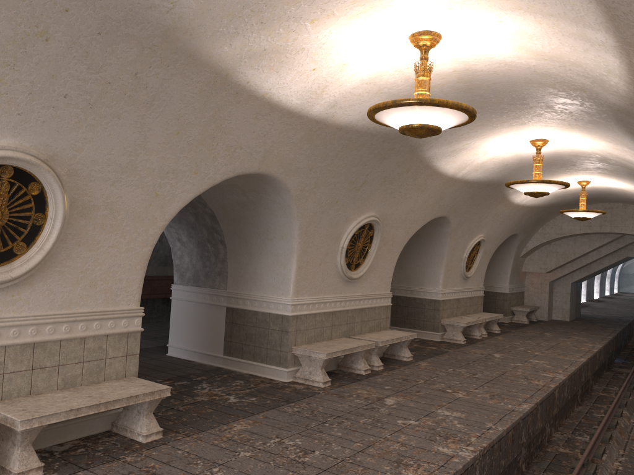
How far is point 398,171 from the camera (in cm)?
882

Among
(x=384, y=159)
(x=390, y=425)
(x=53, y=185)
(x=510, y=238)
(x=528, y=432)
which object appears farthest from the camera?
(x=510, y=238)

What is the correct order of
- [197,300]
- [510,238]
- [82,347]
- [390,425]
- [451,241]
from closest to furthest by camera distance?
[82,347] → [390,425] → [197,300] → [451,241] → [510,238]

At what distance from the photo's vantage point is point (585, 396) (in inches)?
498

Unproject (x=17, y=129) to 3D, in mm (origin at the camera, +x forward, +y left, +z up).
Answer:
(4287, 2342, 843)

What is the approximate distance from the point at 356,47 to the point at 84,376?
4.15 meters

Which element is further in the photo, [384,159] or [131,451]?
[384,159]

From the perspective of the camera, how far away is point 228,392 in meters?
7.30

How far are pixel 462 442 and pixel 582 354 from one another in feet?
25.9

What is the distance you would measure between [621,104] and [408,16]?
2.53 meters

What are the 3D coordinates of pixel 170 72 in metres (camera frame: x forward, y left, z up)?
(4.76, 1.27, 1.44)

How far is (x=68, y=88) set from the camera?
14.2 feet

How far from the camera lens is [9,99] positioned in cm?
410

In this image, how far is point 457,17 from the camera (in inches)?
183

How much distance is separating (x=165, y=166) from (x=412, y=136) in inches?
97.1

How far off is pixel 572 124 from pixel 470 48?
10.5ft

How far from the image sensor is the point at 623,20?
11.0ft

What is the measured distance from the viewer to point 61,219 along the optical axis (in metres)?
4.83

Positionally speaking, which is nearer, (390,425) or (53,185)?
(53,185)

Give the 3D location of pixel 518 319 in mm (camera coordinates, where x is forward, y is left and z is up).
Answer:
(18201, -6681, -2719)

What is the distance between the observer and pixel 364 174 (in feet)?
27.0

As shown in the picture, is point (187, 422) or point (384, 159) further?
point (384, 159)

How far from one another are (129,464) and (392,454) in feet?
8.04
